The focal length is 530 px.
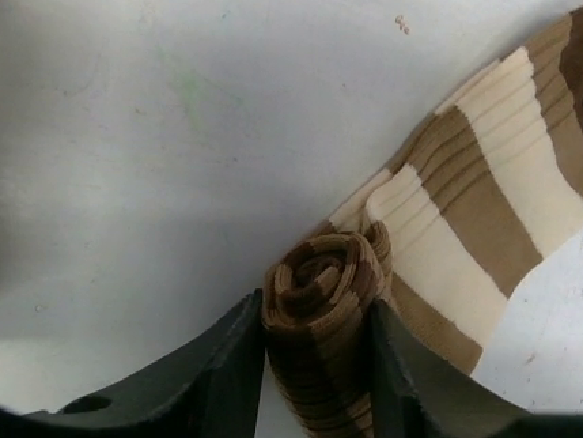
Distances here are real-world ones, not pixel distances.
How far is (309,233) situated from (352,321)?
0.124 feet

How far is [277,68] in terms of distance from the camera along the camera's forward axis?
144 mm

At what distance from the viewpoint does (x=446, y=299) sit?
181 millimetres

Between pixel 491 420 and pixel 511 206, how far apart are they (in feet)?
0.435

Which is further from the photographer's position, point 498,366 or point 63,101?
point 498,366

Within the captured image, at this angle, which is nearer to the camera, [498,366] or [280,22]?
[280,22]

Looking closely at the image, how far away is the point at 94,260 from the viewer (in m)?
0.141

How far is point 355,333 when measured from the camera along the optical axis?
13.2 centimetres

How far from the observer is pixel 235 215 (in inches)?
5.96

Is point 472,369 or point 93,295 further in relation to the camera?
point 472,369

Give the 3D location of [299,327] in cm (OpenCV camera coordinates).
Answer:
(0.2, 2.6, 12.9)

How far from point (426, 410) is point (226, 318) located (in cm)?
6.4

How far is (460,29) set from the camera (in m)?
0.159

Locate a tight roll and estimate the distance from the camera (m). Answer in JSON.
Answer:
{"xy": [320, 290], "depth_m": 0.132}

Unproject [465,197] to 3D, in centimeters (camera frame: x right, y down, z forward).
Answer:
(5.8, -0.7, 17.4)

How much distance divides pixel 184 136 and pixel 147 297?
0.045m

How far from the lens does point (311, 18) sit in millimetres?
143

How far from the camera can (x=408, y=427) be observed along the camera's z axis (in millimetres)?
68

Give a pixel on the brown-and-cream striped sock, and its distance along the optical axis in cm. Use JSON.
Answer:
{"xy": [503, 174], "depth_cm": 17.7}
